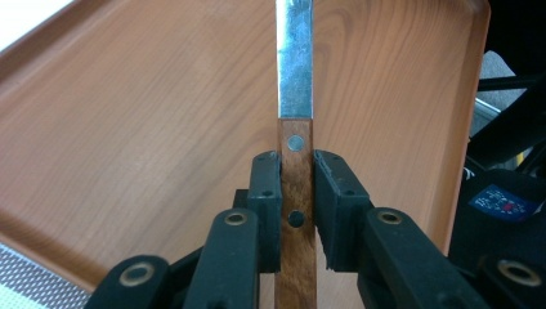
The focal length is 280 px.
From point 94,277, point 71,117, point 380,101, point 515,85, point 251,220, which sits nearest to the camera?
point 251,220

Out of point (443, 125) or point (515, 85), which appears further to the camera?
point (515, 85)

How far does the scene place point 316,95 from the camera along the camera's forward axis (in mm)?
198

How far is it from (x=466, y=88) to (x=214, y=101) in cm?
20.7

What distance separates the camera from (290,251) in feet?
0.292

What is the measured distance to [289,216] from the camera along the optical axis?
0.092m

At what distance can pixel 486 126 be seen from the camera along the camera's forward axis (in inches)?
17.03

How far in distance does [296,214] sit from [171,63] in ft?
0.467

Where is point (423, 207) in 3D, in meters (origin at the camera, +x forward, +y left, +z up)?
(0.185, -0.099, -0.035)

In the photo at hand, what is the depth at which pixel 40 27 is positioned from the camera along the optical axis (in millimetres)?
163

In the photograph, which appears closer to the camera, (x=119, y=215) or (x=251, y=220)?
(x=251, y=220)

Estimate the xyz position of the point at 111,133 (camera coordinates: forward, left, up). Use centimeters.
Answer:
(15.7, 9.2, 1.2)

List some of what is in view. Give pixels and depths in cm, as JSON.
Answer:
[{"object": "knife", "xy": [295, 95], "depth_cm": 9.7}]

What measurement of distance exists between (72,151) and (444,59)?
0.950ft

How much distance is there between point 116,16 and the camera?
18.8 cm

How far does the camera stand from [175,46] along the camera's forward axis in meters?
0.189

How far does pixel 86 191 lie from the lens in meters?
0.144

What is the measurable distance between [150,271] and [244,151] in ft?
0.388
